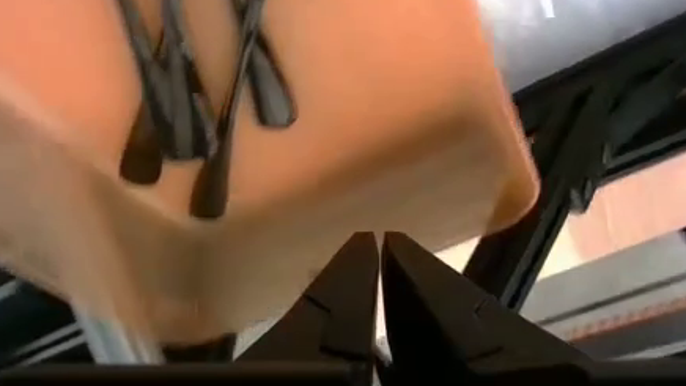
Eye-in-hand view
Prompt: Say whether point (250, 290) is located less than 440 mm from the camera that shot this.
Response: Yes

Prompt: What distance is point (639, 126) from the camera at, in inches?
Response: About 9.5 in

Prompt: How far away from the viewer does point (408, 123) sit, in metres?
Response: About 0.241 m

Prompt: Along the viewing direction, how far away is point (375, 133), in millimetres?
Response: About 244 mm

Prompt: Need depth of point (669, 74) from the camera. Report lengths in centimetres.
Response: About 22.3 cm

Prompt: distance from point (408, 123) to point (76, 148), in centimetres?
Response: About 15.8 cm

